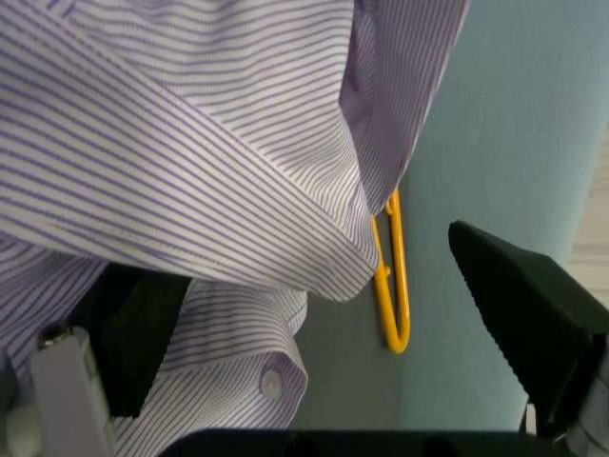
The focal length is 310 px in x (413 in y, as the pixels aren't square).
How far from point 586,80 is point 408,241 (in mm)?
221

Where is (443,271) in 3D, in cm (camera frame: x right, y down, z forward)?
(16.6, 3.7, 36.3)

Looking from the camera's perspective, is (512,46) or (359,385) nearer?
(359,385)

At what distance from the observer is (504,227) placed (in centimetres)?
33.6

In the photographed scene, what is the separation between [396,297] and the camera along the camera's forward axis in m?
0.324

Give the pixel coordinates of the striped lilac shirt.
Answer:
(190, 143)

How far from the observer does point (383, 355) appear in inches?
12.13

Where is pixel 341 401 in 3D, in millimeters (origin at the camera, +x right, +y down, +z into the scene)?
(30, 102, 243)

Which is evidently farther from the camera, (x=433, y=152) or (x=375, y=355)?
(x=433, y=152)

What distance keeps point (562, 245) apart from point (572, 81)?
133 millimetres

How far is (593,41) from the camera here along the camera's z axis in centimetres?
32.5

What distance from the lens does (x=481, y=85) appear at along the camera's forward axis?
0.380 m

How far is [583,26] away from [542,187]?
0.457 ft

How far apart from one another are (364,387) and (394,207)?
0.136 meters

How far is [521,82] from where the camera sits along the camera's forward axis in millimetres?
354

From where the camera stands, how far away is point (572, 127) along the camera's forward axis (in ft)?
1.054

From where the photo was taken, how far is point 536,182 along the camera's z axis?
0.328 m

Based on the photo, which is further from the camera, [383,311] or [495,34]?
[495,34]
